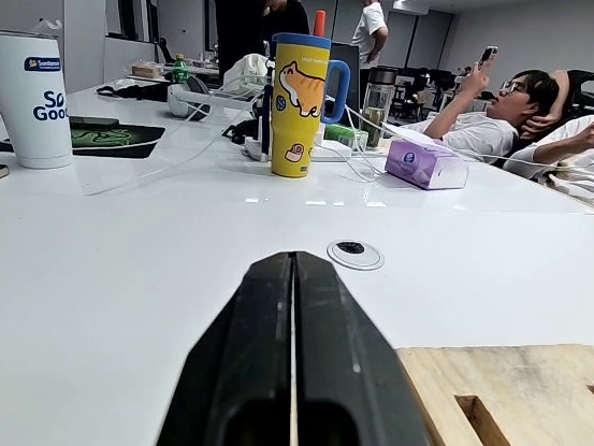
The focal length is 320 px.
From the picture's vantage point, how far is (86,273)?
0.256 m

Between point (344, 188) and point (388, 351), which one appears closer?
point (388, 351)

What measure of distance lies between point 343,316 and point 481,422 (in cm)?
14.9

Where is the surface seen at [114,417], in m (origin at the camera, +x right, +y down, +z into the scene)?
(-0.092, 0.098, 0.156)

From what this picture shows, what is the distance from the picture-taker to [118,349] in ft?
0.632

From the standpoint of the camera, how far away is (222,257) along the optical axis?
0.302 m

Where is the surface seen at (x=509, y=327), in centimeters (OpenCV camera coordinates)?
(16.8, 8.3, 25.8)

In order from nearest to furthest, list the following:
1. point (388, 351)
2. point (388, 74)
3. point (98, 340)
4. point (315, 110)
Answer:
point (388, 351) → point (98, 340) → point (315, 110) → point (388, 74)

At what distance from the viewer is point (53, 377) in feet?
0.561

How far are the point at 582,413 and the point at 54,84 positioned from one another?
61.7cm

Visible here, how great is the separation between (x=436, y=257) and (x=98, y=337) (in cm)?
31.7

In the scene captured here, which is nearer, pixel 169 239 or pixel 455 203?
pixel 169 239

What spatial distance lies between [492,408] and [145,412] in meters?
0.176

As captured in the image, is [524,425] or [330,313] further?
[524,425]

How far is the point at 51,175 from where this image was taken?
442 mm

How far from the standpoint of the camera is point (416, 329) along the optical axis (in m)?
0.242

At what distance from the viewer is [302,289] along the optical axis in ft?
0.246

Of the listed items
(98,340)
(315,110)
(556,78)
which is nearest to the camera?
(98,340)

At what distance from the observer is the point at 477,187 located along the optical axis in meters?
0.633

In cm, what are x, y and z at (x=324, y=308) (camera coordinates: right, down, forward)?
(0.6, 1.9, 6.9)

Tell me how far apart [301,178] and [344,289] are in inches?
19.80

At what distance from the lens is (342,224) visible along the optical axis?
40.7 centimetres

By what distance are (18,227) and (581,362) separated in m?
0.463
